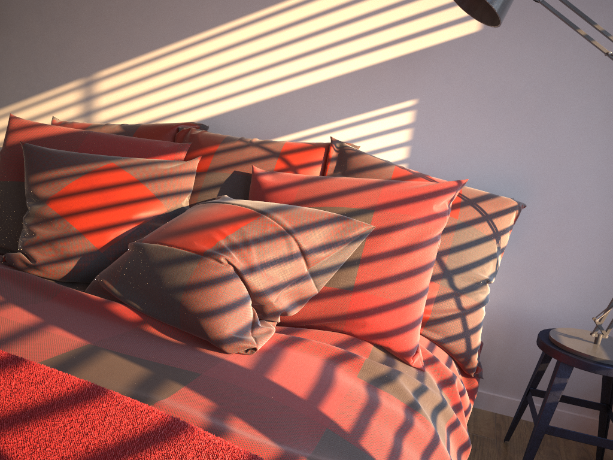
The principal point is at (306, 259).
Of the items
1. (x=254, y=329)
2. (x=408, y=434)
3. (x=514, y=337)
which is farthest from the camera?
(x=514, y=337)

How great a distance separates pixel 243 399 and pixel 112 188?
1041mm

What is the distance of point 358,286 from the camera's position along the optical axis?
148 centimetres

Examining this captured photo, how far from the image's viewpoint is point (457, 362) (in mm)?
1745

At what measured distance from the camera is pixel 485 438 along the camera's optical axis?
79.0 inches

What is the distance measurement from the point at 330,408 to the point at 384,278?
0.50m

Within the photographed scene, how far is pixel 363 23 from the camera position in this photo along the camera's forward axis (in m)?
2.12

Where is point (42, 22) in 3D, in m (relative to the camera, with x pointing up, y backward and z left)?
(1.15, -2.59, 1.29)

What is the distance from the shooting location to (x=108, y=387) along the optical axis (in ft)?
3.18

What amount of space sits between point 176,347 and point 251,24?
159cm

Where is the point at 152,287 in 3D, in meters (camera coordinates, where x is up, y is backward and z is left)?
(-0.07, -1.35, 0.39)

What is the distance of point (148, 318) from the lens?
4.45 ft

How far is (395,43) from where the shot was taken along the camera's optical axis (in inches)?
82.6

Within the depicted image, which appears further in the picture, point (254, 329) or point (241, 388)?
point (254, 329)

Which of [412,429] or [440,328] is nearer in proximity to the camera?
[412,429]

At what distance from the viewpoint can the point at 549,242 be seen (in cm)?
205

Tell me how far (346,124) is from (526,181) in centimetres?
75

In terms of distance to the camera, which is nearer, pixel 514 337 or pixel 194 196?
pixel 194 196

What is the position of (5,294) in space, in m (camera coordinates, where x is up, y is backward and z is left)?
(-0.09, -1.39, 0.79)

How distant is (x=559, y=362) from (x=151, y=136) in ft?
5.74

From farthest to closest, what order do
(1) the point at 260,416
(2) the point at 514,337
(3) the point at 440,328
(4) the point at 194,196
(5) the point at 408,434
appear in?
(2) the point at 514,337 > (4) the point at 194,196 > (3) the point at 440,328 > (5) the point at 408,434 > (1) the point at 260,416

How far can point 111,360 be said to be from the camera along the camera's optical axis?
3.60ft

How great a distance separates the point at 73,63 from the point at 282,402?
224cm
